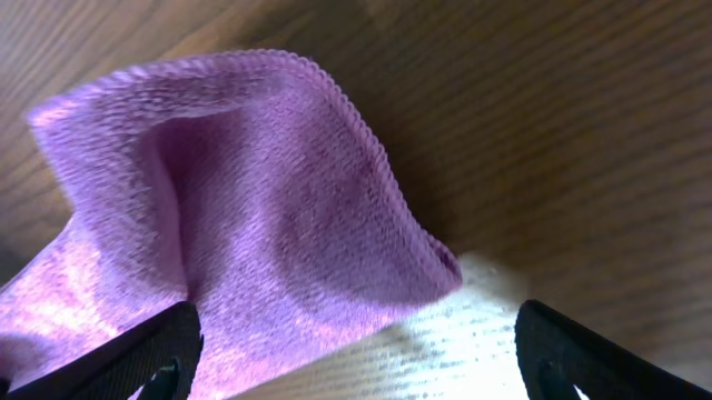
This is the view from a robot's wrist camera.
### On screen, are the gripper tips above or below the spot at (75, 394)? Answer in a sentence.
In the image, the gripper tips are above the spot at (75, 394).

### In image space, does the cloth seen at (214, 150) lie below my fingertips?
No.

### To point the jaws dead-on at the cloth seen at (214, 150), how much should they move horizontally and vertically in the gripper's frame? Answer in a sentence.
The alignment correction needed for the cloth seen at (214, 150) in the end effector's frame is 1.9 in to the left and 1.4 in up.

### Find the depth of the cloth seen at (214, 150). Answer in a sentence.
The scene depth at the cloth seen at (214, 150) is 4.8 in.

